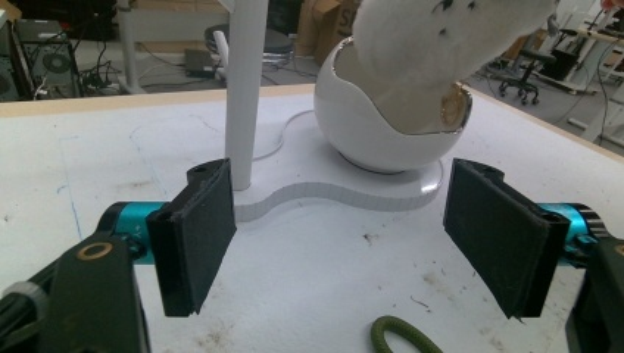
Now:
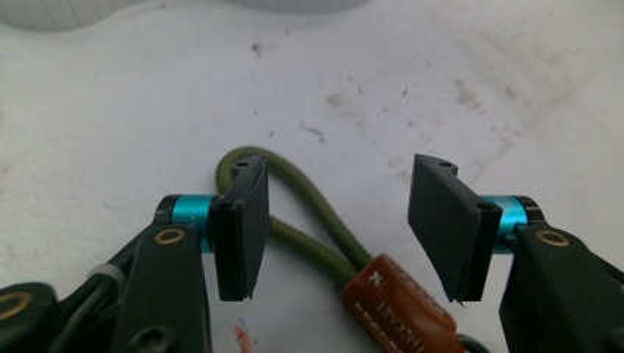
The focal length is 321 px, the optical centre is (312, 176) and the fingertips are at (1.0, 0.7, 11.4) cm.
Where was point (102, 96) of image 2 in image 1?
[278, 271]
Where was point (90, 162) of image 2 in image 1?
[282, 323]
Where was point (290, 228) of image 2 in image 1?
out of view
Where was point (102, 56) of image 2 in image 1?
[271, 241]
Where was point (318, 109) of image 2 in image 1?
[420, 286]
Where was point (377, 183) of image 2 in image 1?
[476, 348]
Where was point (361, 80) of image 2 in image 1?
[442, 263]
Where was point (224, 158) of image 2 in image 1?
[374, 323]
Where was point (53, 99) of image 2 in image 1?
[249, 272]
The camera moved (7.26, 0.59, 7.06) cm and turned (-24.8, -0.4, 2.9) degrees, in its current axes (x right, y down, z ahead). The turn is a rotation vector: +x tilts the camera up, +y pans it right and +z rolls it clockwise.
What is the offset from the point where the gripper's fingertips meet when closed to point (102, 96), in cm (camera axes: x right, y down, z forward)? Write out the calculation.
In image 1: (278, 271)
Lens distortion: small
Without the rotation = (278, 271) rotated by (24.8, 0.4, -2.9) degrees = (283, 131)
Shift in x = 283 - 102 = 181 px
Pixels from centre = 283 - 312 = -29 px
Depth = (focal length * move right - pixels from centre * move ahead) / shift = (321 * 7.26 - (-29) * 7.06) / 181 = (2330.46 - (-204.74)) / 181 = 2535.2 / 181 = 14.0 cm
Right of the camera: about -9.3 cm
Down from the camera: about -3.6 cm
From the fingertips = (right, down, depth) - fingertips = (-9.3, -3.6, 14.0) - (1.0, 0.7, 11.4) = (-10.3, -4.3, 2.6) cm
Is that point where the fingertips would close? no
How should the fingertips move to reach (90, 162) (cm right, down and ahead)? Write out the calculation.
In image 1: (282, 323)
Lens distortion: small
Without the rotation = (282, 323) rotated by (24.8, 0.4, -2.9) degrees = (290, 176)
Shift in x = 290 - 90 = 200 px
Pixels from centre = 290 - 312 = -22 px
Depth = (focal length * move right - pixels from centre * move ahead) / shift = (321 * 7.26 - (-22) * 7.06) / 200 = (2330.46 - (-155.32)) / 200 = 2485.78 / 200 = 12.4 cm
Right of the camera = (x - centre x) * depth / focal length = (90 - 312) * 12.4 / 321 = -8.6 cm
Down from the camera = (y - centre y) * depth / focal length = (162 - 176) * 12.4 / 321 = -0.5 cm
From the fingertips = (right, down, depth) - fingertips = (-8.6, -0.5, 12.4) - (1.0, 0.7, 11.4) = (-9.6, -1.2, 1.0) cm
Is that point where the fingertips would close? no
